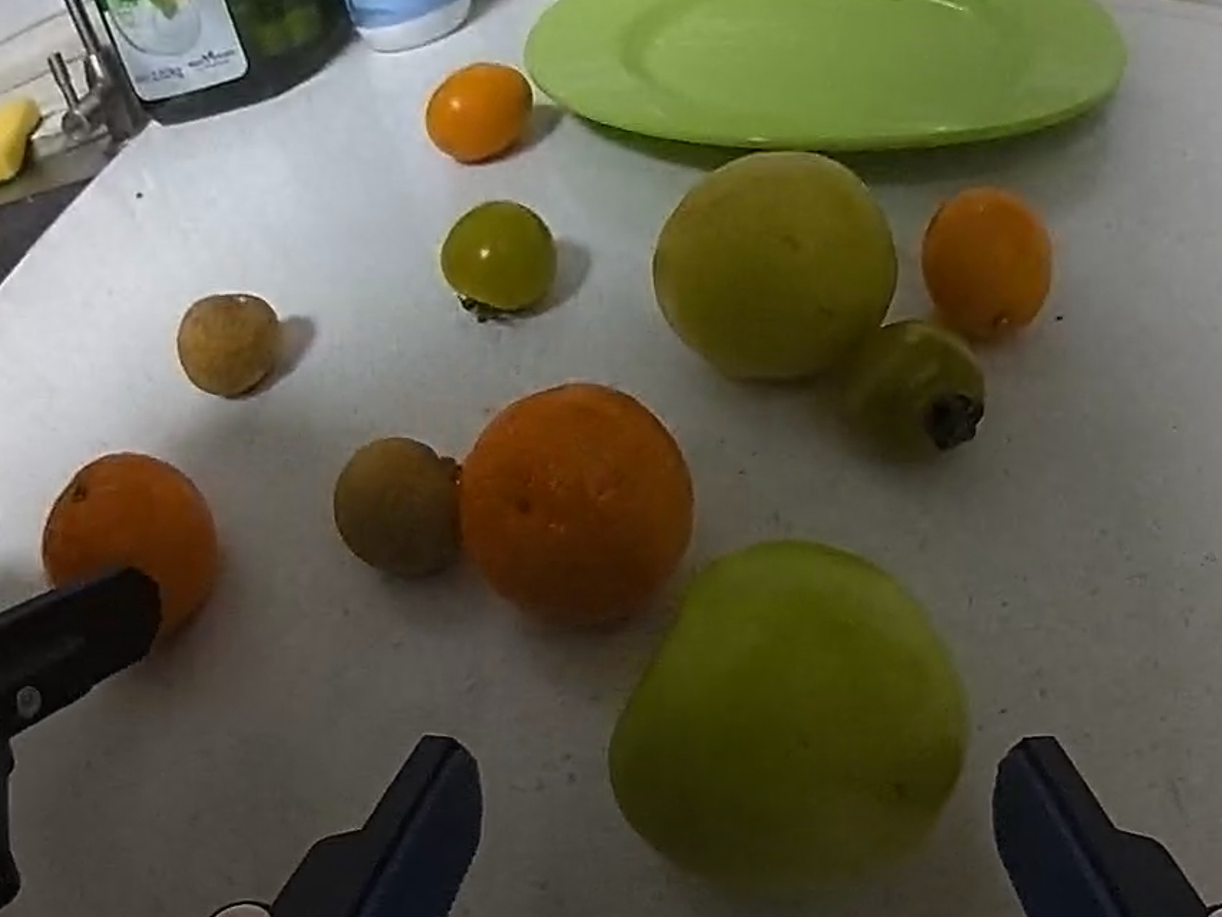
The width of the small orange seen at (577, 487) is 4cm.
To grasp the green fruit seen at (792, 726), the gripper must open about 4cm.
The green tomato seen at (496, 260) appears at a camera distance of 20cm.
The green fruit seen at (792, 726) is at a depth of 10cm.
